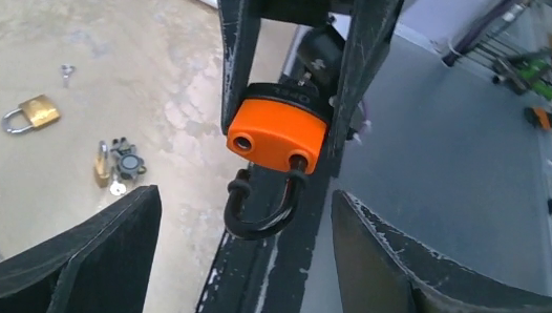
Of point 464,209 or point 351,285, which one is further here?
point 464,209

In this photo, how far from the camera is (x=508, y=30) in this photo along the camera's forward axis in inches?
39.80

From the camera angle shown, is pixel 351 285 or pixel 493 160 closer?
pixel 351 285

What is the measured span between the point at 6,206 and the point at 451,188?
61.3cm

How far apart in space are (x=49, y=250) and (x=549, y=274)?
0.79 meters

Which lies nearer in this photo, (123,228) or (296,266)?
(123,228)

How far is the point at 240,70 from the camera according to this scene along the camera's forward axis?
21.1 cm

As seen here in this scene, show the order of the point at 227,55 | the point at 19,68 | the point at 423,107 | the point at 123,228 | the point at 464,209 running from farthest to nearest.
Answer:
the point at 423,107 > the point at 464,209 > the point at 19,68 > the point at 227,55 > the point at 123,228

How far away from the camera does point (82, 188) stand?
0.51m

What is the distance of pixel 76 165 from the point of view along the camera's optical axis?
0.52 metres

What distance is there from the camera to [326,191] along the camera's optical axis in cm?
62.4

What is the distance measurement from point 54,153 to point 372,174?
1.403 feet

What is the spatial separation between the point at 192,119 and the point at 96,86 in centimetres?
13.1

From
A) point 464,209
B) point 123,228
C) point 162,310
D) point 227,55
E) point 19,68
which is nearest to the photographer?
point 123,228

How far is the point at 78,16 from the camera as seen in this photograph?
61.4cm

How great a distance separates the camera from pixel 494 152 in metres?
0.80

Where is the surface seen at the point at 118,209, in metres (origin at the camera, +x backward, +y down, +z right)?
(-0.121, 0.014, -0.042)

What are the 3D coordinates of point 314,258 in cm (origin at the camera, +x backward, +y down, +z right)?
(-57.0, 12.6, 4.7)

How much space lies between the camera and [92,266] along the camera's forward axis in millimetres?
90

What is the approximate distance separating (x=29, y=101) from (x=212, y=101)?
0.23 m

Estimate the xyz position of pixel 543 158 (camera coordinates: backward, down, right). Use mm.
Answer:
(-846, 2, 498)

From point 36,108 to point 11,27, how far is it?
0.447 feet

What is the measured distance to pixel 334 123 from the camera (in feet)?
0.69
